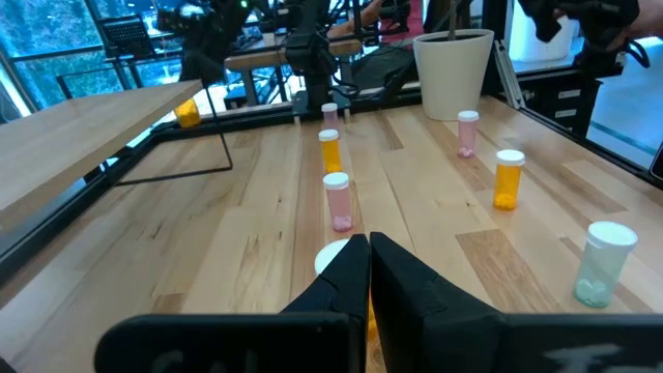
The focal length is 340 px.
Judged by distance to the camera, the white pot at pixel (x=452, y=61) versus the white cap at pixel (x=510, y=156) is farther.
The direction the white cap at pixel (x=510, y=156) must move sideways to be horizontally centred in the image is left.
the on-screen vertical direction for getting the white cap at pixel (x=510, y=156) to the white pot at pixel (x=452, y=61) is up
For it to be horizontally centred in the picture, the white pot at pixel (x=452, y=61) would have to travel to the left.
